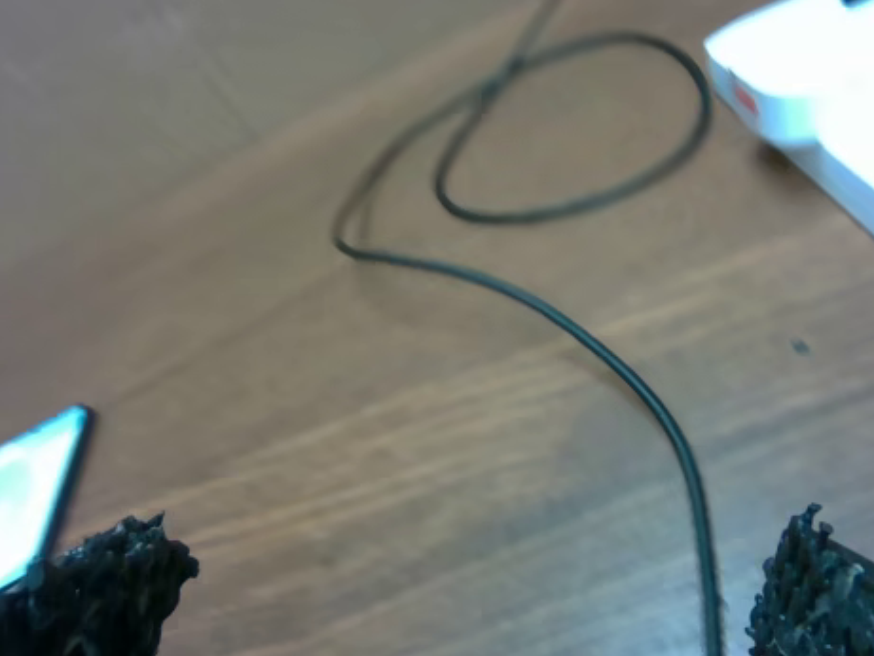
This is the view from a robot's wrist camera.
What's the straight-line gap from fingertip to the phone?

around 346 mm

